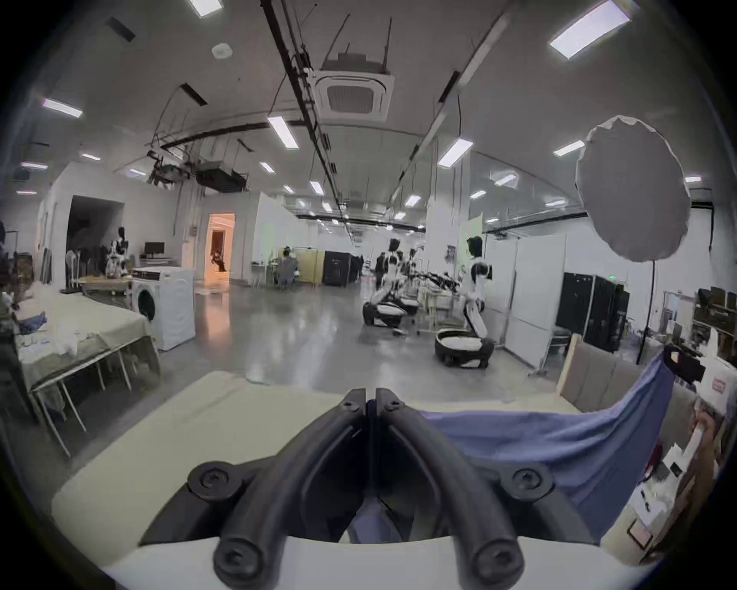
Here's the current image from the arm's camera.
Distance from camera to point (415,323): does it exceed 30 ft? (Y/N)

N

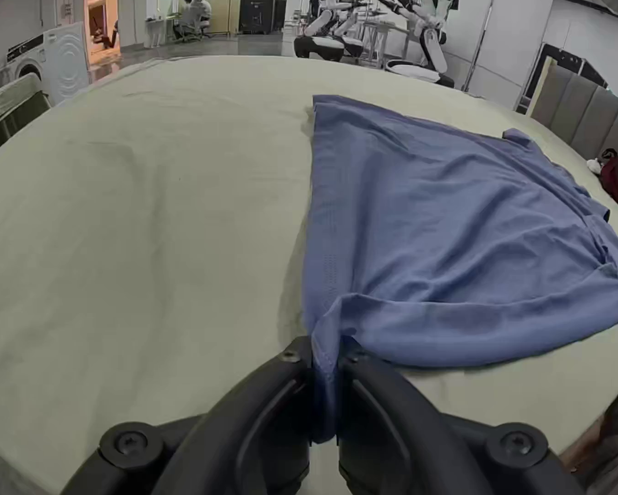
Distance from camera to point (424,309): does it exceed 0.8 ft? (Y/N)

N

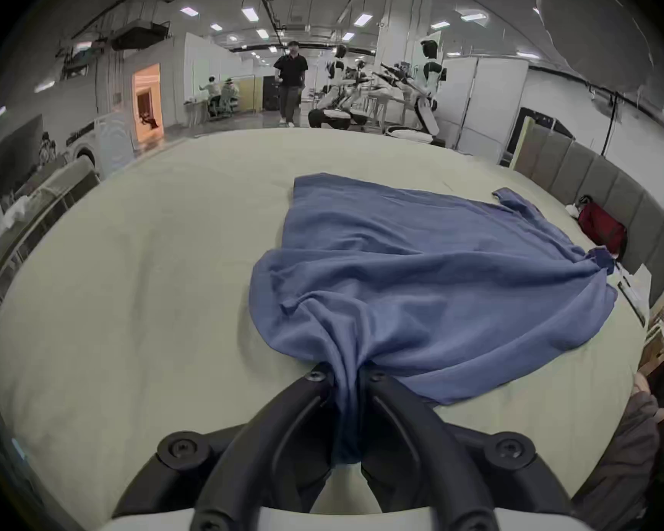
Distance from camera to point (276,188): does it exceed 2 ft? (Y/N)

N

